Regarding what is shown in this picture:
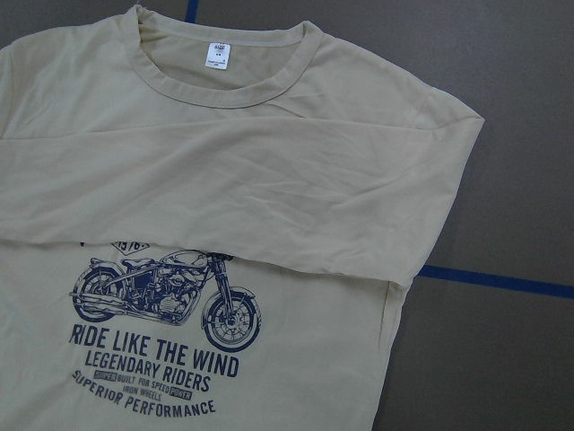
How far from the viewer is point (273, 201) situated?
1.209 ft

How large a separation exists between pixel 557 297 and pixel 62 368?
427 millimetres

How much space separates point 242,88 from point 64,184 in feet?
0.624

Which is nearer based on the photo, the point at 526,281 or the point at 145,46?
the point at 526,281

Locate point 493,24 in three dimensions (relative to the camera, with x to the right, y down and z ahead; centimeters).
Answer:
(18.8, -17.3, 37.8)

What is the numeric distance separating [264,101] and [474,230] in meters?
0.220

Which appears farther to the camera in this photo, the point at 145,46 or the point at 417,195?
the point at 145,46

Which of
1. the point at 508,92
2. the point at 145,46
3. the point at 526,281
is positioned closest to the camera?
the point at 526,281

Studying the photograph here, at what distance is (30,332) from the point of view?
1.227 ft

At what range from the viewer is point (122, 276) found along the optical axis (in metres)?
0.374

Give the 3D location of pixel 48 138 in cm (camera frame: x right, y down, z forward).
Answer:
(-23.1, -7.3, 40.0)

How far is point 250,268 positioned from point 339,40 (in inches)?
8.81

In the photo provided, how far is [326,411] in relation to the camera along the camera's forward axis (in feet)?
1.118

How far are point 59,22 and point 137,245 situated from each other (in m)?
0.248

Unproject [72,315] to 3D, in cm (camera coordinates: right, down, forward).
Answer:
(-19.5, 9.1, 37.3)

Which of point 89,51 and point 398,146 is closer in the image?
point 398,146

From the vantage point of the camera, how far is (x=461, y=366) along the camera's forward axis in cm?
33.9

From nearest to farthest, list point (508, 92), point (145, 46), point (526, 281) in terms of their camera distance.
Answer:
point (526, 281) < point (508, 92) < point (145, 46)

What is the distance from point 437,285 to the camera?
35.0cm

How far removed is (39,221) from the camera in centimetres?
38.4

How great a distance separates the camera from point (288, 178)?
0.371m

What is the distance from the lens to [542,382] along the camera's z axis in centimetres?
33.2

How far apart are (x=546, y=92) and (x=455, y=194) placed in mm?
126
